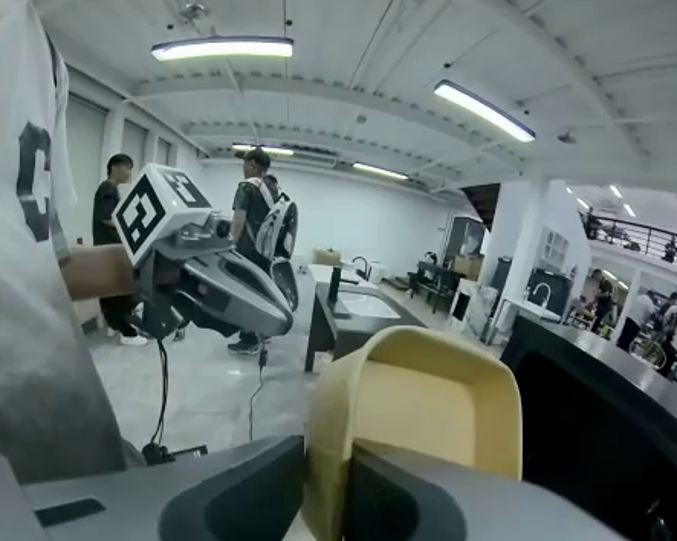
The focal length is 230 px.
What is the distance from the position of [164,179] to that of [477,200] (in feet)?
18.98

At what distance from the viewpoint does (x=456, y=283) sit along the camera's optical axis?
4386 millimetres

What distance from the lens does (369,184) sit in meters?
5.41

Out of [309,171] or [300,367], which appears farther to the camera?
[309,171]

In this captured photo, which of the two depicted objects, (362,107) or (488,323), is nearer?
(362,107)

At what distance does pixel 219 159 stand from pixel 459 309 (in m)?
5.56

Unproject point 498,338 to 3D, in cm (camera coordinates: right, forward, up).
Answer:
(258.9, 321.6, -97.6)

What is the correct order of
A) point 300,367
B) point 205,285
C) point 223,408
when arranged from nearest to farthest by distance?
1. point 205,285
2. point 223,408
3. point 300,367

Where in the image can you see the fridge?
(630,440)

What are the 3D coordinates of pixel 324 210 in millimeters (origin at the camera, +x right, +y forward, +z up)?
(-309, 5431, 1412)

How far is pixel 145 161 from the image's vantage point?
9.498 feet

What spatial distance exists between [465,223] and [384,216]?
71.88 inches

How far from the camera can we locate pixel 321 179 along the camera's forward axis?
5.30 meters

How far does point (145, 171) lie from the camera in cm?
15.6

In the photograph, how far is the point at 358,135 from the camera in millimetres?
4028

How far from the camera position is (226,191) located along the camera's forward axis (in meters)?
4.73

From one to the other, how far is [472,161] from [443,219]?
1.98 metres

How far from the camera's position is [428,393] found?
0.14 meters
